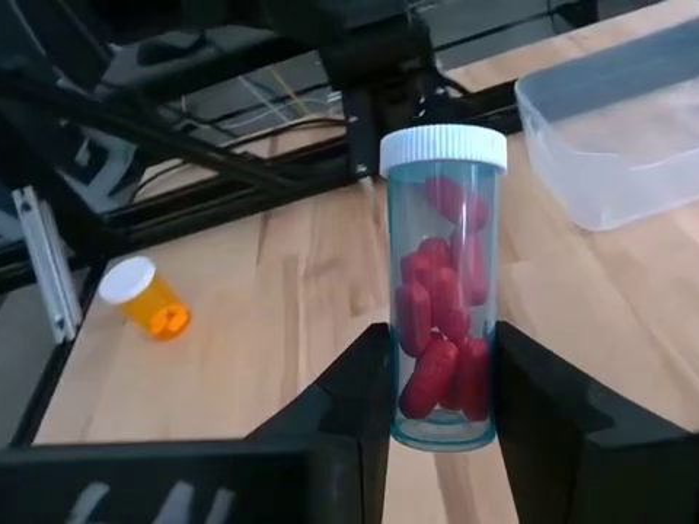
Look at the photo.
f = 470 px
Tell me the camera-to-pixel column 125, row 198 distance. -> 60.2 cm
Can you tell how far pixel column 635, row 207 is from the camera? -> 33.2 cm
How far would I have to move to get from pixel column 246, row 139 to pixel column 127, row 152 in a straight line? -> 105.7 cm
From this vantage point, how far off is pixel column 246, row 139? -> 63.0 cm
